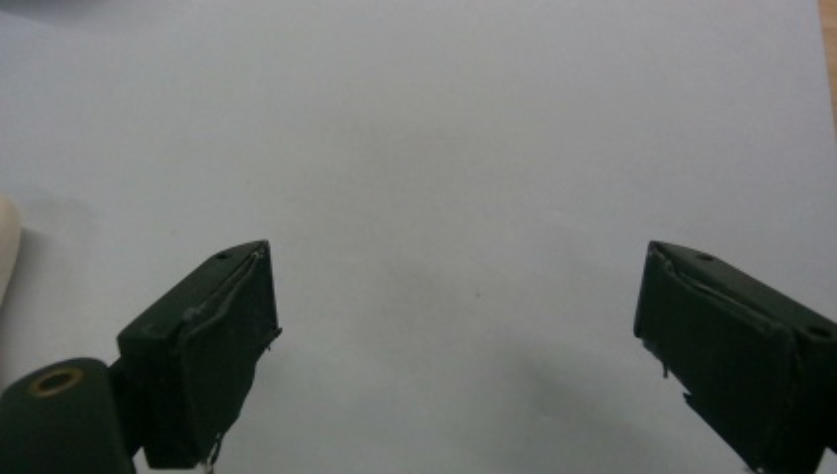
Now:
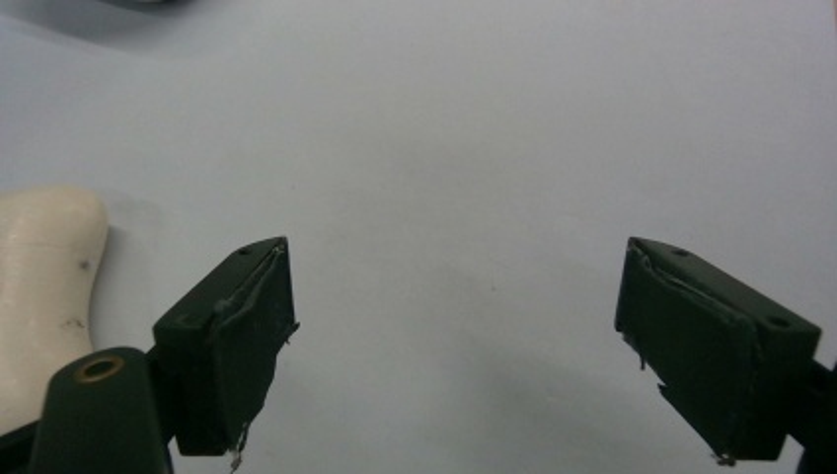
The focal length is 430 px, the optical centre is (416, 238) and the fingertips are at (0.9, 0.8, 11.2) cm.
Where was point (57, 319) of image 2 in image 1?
out of view
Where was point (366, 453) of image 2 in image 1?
out of view
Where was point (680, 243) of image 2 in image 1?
[693, 245]
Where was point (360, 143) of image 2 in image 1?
[324, 131]
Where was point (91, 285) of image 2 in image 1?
[3, 297]
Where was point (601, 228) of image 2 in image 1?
[593, 224]
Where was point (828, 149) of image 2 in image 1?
[821, 140]
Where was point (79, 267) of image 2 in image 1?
out of view
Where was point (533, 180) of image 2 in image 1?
[518, 172]
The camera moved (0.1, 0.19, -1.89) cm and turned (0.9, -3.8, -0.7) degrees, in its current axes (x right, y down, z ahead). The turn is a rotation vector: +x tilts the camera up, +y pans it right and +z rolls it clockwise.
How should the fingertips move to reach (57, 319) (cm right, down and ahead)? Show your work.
Match in image 1: out of view, so can't triangulate
Depth ≈ 12.7 cm
Right of the camera = (x - centre x) × depth / focal length = (57 - 416) × 12.7 / 430 = -10.6 cm
Down from the camera = (y - centre y) × depth / focal length = (319 - 238) × 12.7 / 430 = 2.4 cm
Offset = (right, down, depth) - fingertips = (-10.6, 2.4, 12.7) - (0.9, 0.8, 11.2) = (-11.5, 1.6, 1.5) cm
Is that point where the fingertips would close? no
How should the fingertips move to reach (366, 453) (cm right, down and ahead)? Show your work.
Match in image 1: out of view, so can't triangulate
Depth ≈ 13.2 cm
Right of the camera = (x - centre x) × depth / focal length = (366 - 416) × 13.2 / 430 = -1.5 cm
Down from the camera = (y - centre y) × depth / focal length = (453 - 238) × 13.2 / 430 = 6.6 cm
Offset = (right, down, depth) - fingertips = (-1.5, 6.6, 13.2) - (0.9, 0.8, 11.2) = (-2.4, 5.8, 2.0) cm
Is that point where the fingertips would close? no
